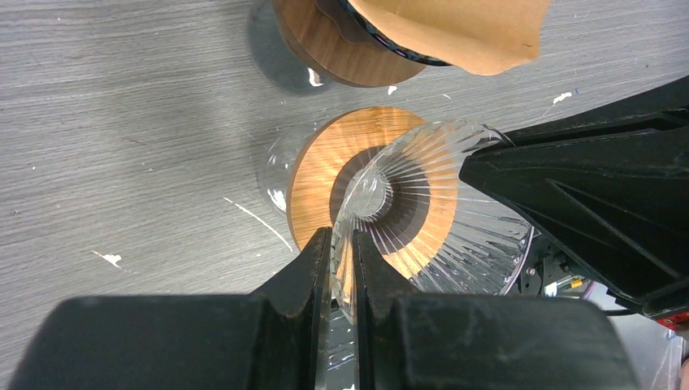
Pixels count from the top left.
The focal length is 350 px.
[request] How far back from the lens is point (131, 140)?
[reply] 26.3 cm.
[request] Point (576, 142) vs point (290, 72), which is nearer the lens?
[reply] Point (576, 142).
[request] what is distance of point (586, 202) to the camera
[reply] 12.2 cm.
[request] Along the viewing direction, how far away is point (305, 84)?
[reply] 30.3 cm.
[request] Which has the larger depth value, point (136, 277) or point (595, 136)?
[reply] Point (136, 277).
[request] Report the point-to-point distance between point (586, 202) and point (576, 142).
[reply] 2.2 cm.
[request] So how far is point (136, 277) from point (131, 140)?
[reply] 11.0 cm.
